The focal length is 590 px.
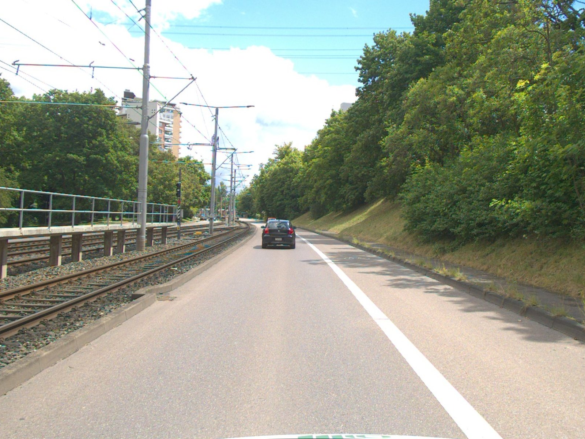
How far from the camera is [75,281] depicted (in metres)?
14.0

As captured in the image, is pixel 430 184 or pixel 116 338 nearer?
pixel 116 338

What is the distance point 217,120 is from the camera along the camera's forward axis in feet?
172

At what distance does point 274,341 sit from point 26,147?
80.6 metres

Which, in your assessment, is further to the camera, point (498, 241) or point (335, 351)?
point (498, 241)

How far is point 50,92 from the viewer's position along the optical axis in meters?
80.1

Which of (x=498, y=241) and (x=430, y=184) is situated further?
(x=430, y=184)

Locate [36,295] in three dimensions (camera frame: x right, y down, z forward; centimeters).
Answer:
(-503, 142, 1177)

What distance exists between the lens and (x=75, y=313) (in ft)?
31.9

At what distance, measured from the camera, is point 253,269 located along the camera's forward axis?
58.3 feet

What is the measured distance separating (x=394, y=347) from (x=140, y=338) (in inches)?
126

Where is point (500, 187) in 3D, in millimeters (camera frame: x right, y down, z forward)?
(6146, -893, 17228)

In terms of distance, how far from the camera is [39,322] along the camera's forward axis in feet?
28.5

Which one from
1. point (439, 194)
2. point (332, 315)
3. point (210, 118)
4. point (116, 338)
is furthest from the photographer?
point (210, 118)

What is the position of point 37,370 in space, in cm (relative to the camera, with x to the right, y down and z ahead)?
(-242, 137, 572)

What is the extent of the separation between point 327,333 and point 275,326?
0.92m

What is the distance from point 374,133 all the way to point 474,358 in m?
43.8

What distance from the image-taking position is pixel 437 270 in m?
15.8

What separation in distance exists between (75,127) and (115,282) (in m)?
70.2

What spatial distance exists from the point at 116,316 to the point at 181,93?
18481 millimetres

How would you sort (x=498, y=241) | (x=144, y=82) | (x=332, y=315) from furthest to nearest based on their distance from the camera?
1. (x=144, y=82)
2. (x=498, y=241)
3. (x=332, y=315)

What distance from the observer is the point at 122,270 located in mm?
17036

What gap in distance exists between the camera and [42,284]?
1232 cm
